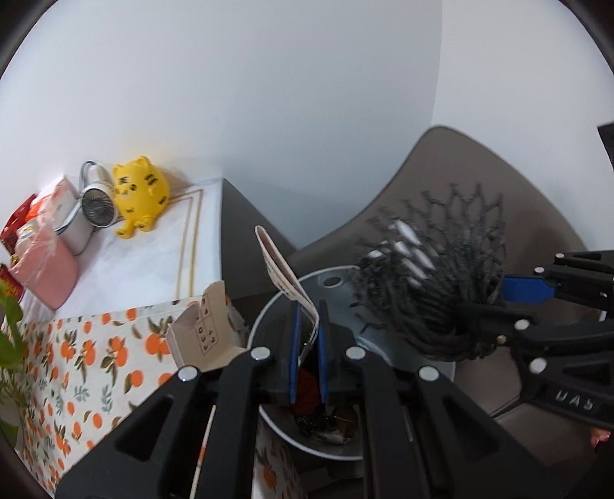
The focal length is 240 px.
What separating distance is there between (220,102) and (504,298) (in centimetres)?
47.6

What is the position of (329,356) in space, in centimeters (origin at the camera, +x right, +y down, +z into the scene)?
(0.7, 3.8, 7.7)

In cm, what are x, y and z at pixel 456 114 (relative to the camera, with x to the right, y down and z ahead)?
(32.9, -30.0, 38.1)

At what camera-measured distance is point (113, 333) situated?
21.6cm

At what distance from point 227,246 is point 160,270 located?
30.2cm

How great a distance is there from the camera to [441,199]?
31.1 cm

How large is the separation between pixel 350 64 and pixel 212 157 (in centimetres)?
33.3

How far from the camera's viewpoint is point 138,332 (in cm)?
22.1

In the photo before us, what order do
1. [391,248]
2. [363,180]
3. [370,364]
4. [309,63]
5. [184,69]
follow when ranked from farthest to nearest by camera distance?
[363,180] > [309,63] > [184,69] > [391,248] > [370,364]

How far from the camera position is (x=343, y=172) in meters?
0.53

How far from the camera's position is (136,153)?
350 millimetres

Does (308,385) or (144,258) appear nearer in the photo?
(144,258)

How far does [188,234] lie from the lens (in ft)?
1.10

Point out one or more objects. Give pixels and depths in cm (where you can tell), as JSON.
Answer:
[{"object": "yellow cat toy", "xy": [140, 192], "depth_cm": 31.9}, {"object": "grey bin", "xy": [338, 292], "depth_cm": 33.1}, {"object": "pink container", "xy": [42, 265]}, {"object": "small fan", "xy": [98, 207]}, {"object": "orange-print cloth", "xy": [96, 365]}, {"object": "flattened cardboard carton", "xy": [276, 265]}]

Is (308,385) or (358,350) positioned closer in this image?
(358,350)

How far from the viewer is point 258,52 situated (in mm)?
297

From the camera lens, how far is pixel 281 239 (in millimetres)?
628

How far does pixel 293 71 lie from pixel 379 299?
1.351 feet
